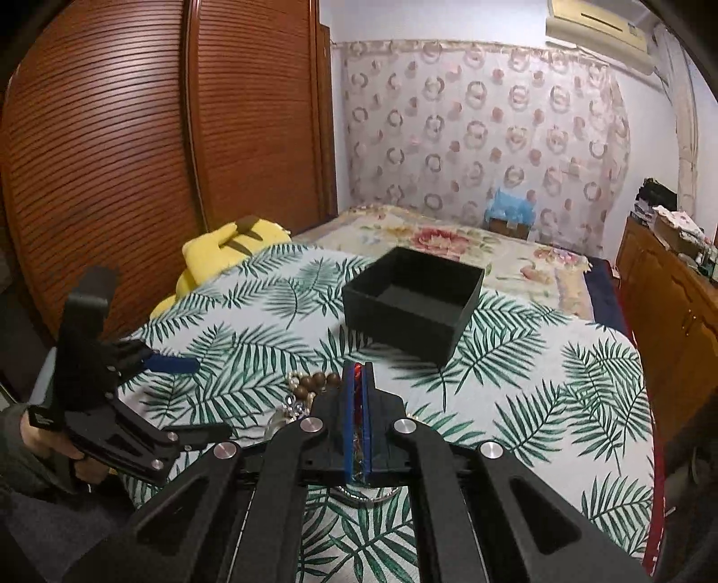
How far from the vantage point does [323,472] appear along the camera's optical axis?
0.065 metres

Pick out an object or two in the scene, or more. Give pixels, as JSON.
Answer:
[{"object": "open black box", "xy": [415, 303]}]

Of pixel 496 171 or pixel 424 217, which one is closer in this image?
pixel 424 217

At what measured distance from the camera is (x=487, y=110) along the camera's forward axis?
146.7cm

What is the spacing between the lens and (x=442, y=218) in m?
2.096

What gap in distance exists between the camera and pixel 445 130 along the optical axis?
1.701m

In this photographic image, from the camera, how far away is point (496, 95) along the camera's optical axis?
4.474 ft

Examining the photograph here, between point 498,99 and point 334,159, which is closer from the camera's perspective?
point 498,99

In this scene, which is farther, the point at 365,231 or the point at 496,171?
the point at 496,171

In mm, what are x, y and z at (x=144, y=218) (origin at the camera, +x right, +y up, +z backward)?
(-695, 274, -669)

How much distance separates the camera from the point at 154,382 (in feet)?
0.838

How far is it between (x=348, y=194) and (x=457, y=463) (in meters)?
2.529

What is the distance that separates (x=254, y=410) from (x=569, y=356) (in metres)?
0.357

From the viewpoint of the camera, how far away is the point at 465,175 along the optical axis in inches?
71.85

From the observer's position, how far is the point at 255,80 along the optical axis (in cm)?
78.9

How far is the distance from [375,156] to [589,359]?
88.06 inches

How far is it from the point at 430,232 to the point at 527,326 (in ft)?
3.537

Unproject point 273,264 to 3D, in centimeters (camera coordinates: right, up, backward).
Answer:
(-15.0, 6.9, -47.7)
